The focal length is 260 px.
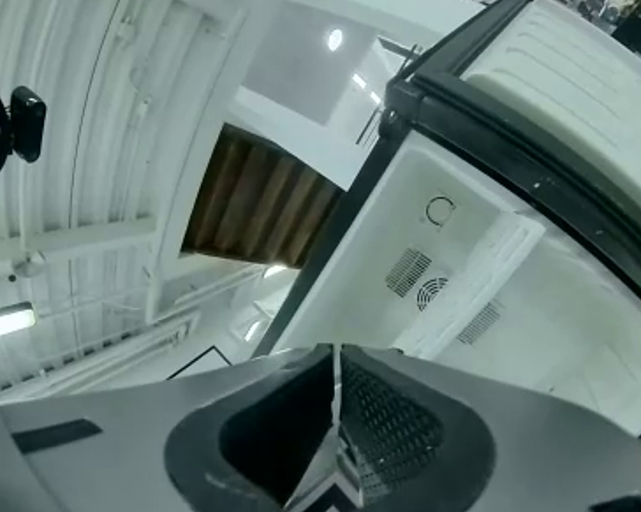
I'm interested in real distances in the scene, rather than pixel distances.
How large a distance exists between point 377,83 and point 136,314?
5641 mm

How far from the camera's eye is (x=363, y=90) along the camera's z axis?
4.658 metres

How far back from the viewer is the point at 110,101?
1.136 meters

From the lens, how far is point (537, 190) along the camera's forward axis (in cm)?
14.1

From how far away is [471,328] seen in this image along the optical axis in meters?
0.412

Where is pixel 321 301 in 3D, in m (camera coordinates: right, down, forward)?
(0.001, 0.054, 0.311)

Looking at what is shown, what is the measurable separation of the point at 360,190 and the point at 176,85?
1.804 metres

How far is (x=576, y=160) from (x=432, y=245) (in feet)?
0.954

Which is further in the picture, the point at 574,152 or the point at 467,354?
the point at 467,354

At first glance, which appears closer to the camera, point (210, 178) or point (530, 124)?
point (530, 124)

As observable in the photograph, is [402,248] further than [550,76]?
Yes

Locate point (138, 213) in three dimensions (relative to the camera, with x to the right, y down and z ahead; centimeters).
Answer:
(-140.2, -28.4, 181.6)

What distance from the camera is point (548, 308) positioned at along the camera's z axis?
340mm

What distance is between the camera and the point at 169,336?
2.693 meters

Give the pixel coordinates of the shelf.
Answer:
(472, 270)

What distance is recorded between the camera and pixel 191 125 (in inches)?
57.60

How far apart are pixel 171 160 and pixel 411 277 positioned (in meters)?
1.816

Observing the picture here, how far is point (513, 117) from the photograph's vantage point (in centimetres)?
13.0
